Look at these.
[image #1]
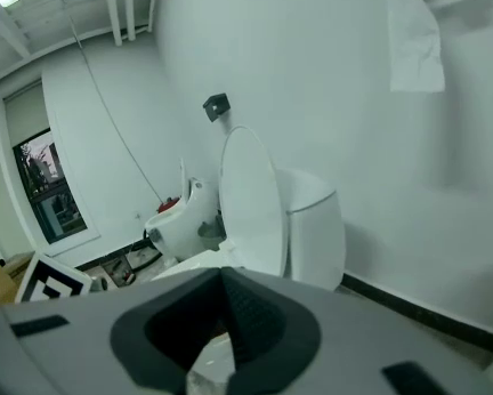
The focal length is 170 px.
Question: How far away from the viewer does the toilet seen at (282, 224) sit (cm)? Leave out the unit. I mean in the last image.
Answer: 37.0

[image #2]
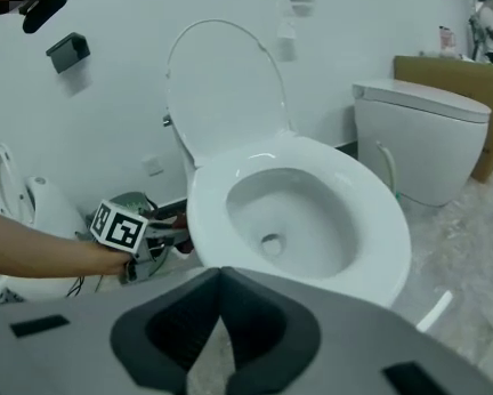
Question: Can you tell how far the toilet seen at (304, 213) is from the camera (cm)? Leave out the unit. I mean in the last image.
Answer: 49.4

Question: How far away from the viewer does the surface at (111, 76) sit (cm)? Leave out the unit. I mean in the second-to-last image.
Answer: 137.6

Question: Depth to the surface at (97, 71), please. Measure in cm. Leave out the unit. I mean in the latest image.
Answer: 49.6

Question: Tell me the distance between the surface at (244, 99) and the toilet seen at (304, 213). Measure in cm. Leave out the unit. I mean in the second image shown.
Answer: 37.8

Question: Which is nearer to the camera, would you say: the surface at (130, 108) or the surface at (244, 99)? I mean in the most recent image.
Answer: surface at (244, 99)

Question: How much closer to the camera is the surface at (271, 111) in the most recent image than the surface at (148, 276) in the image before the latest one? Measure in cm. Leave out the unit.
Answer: 77.9

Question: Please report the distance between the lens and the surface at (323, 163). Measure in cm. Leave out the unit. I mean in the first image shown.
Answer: 64.2

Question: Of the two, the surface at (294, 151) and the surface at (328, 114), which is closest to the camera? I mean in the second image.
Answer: surface at (294, 151)

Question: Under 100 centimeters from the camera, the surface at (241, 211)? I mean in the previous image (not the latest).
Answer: Yes.

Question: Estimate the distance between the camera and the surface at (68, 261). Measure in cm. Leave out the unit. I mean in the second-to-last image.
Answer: 140.1

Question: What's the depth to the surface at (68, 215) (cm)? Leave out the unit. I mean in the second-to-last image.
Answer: 151.3

